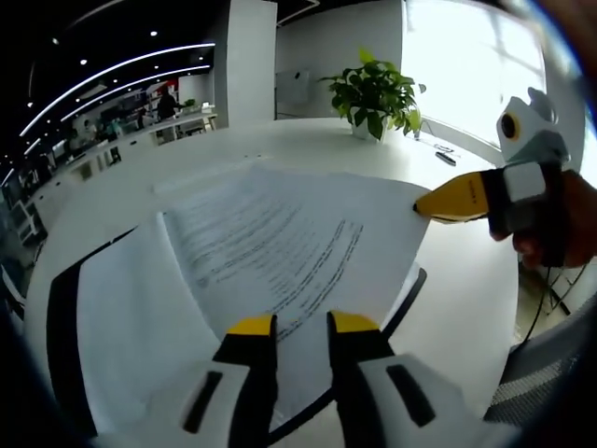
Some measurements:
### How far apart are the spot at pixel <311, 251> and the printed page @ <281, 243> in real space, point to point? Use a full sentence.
The actual distance between the spot at pixel <311, 251> and the printed page @ <281, 243> is close to 33 millimeters.

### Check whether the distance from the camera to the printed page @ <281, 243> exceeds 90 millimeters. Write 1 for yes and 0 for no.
1

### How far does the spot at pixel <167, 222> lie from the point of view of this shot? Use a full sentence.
Looking through the camera, the spot at pixel <167, 222> is about 224 millimeters away.

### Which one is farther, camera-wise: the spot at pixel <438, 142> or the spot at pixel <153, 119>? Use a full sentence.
Given the spot at pixel <438, 142> and the spot at pixel <153, 119>, the farther one from the lens is the spot at pixel <153, 119>.

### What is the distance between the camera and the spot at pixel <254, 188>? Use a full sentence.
The spot at pixel <254, 188> appears at a camera distance of 298 millimeters.

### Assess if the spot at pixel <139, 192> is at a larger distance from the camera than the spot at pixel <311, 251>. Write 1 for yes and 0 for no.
1

